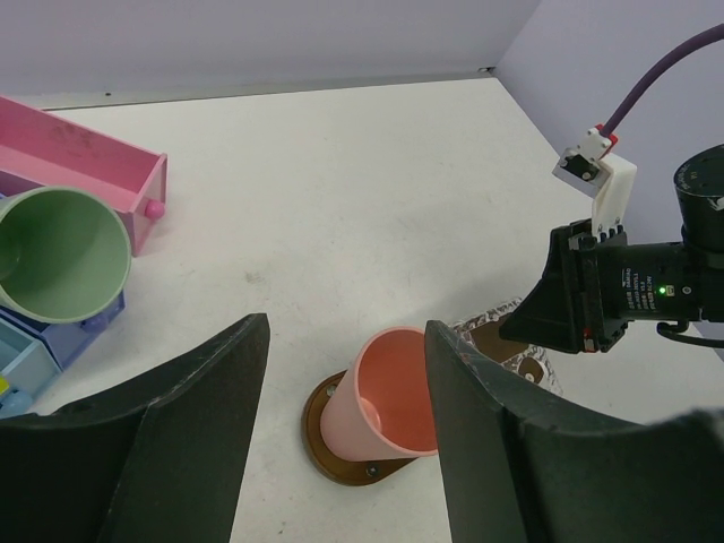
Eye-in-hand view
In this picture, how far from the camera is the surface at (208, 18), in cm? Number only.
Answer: 51.9
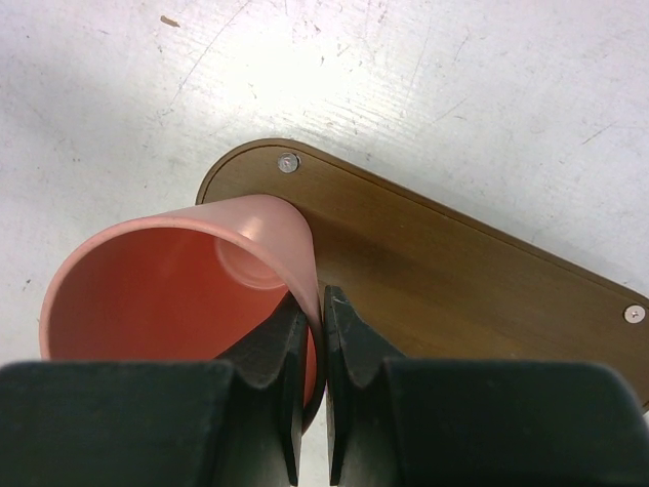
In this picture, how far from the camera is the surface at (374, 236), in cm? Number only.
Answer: 23.9
